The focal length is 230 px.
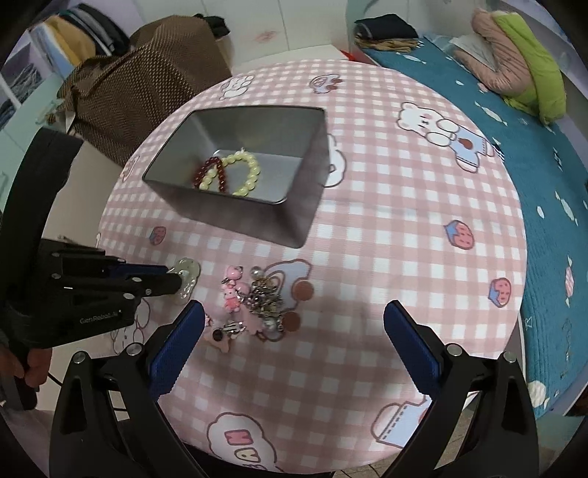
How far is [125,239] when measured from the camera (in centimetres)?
22.8

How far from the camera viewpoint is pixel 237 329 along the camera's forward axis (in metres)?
0.166

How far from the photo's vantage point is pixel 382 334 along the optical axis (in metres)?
0.145

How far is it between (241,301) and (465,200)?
22.3cm

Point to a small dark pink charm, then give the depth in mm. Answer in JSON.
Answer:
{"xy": [219, 336], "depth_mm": 165}

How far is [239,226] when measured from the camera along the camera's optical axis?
17.9cm

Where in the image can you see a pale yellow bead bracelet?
(250, 173)

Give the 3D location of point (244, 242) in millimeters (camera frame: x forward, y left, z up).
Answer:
(194, 42, -2)

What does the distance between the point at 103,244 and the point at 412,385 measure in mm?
386

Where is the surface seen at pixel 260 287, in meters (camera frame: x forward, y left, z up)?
(0.174, 0.027, -0.038)

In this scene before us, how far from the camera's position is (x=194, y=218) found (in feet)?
0.678

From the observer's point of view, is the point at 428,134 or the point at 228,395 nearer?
the point at 228,395

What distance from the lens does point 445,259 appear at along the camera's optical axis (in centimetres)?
15.5

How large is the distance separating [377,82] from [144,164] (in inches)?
14.68

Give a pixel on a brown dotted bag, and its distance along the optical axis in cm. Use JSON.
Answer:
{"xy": [147, 85], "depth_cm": 45.8}

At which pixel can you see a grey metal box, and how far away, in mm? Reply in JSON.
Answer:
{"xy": [243, 217], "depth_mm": 156}

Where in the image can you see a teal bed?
(551, 206)

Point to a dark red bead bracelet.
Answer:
(206, 169)

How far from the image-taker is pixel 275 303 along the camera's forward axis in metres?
0.168

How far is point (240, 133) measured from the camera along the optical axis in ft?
0.682

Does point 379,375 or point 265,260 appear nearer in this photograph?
point 379,375

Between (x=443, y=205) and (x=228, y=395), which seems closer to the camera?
(x=228, y=395)

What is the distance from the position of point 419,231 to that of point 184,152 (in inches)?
9.24
